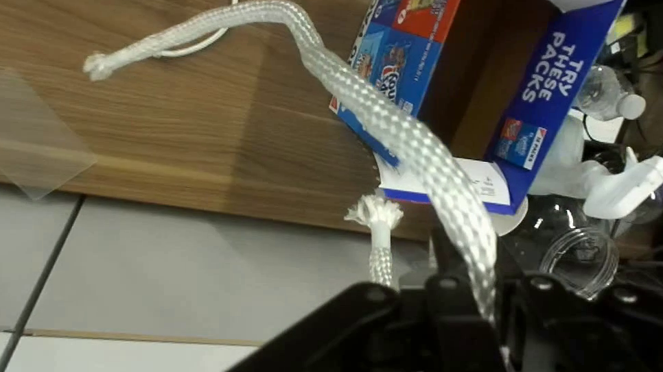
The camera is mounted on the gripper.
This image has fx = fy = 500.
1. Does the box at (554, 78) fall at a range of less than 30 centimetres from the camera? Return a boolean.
false
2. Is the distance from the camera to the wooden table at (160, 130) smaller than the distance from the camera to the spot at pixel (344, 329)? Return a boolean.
false
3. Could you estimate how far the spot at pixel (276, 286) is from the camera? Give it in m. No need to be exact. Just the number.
0.64
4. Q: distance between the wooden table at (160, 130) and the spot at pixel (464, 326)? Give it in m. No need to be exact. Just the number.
0.60
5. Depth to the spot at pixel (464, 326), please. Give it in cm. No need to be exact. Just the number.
10
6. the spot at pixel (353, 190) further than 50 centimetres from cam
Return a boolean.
true
